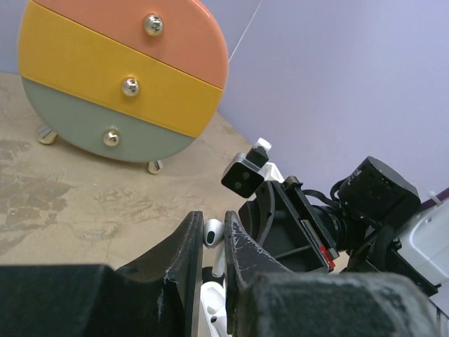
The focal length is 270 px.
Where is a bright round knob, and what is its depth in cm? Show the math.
Location: (152, 24)
Opposite edges: (144, 24), (163, 24)
Apparent span = 163 − 144 = 19 px
True span ≈ 2.0 cm
Distance = focal length × true span / apparent span = 270 × 2.0 / 19 = 28.4 cm
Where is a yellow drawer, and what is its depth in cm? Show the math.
Location: (78, 67)
Opposite edges: (100, 104), (126, 46)
Apparent span = √((126 − 100)² + (104 − 46)²) = 64 px
True span ≈ 7.6 cm
Distance = focal length × true span / apparent span = 270 × 7.6 / 64 = 32.1 cm
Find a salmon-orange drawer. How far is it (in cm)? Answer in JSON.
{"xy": [92, 21], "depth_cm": 27.9}
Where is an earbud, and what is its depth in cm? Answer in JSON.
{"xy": [212, 232], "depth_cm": 13.5}
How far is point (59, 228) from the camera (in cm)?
29.1
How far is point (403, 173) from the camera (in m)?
0.558
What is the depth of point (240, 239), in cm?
9.9
